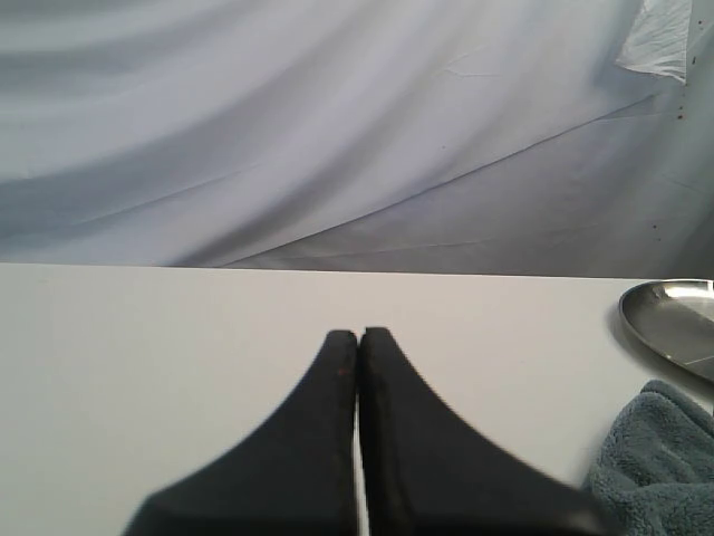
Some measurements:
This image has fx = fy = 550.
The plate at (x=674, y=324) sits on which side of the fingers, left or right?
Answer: Right.
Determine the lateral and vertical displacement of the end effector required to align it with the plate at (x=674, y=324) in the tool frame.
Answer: 24.6 cm right; 13.8 cm down.
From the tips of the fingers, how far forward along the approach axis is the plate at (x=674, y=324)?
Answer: Roughly 28.0 cm.
